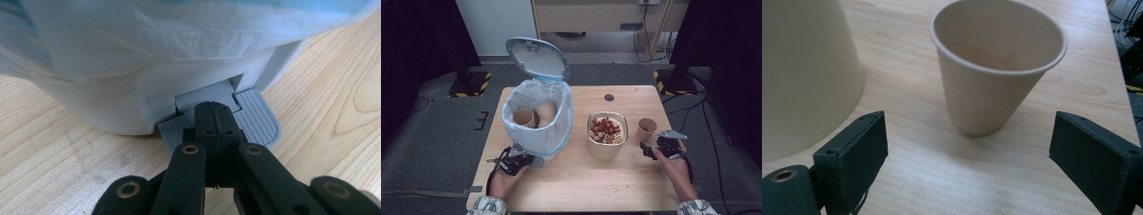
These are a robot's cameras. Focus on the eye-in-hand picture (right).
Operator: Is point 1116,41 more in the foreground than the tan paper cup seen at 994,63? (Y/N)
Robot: N
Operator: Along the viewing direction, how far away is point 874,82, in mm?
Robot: 190 mm
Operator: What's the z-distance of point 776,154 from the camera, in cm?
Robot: 13.8 cm
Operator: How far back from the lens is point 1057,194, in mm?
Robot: 137 mm
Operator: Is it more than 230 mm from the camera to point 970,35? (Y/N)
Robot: N
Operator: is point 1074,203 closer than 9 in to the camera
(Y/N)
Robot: Y
